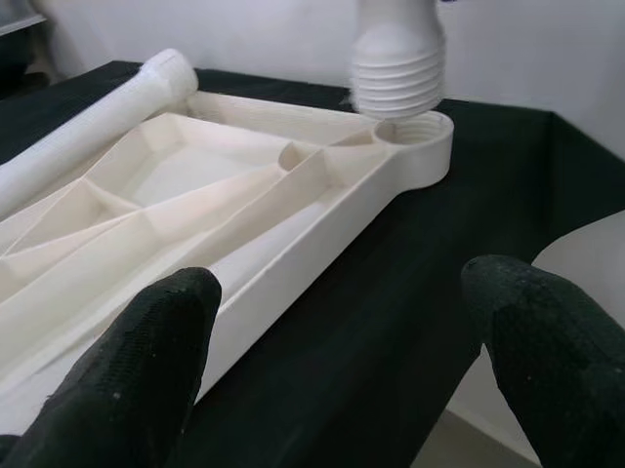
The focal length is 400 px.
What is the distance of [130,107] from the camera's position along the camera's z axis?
35.9 centimetres

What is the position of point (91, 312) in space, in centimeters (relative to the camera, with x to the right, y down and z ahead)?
(-13.1, 4.6, 23.0)

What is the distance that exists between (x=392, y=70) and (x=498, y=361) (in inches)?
7.49

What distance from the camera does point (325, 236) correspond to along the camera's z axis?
0.729 ft

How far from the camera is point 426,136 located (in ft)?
0.958

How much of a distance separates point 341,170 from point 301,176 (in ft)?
0.102

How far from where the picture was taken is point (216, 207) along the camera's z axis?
10.46 inches

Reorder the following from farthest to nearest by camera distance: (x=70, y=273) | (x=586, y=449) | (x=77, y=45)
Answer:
(x=77, y=45), (x=70, y=273), (x=586, y=449)

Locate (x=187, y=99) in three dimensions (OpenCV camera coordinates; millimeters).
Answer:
(-132, -138, 408)

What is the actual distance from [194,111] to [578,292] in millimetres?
419

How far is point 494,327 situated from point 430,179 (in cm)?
20.2

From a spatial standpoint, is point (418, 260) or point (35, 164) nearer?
point (418, 260)

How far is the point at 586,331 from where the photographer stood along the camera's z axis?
0.065 meters

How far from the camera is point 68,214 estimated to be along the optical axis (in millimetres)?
302

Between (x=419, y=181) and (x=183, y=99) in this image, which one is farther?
(x=183, y=99)

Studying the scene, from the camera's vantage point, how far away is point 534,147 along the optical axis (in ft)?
1.040

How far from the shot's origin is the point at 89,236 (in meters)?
0.255

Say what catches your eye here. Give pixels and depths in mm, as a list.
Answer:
- corner socket (425, 146): 257 mm
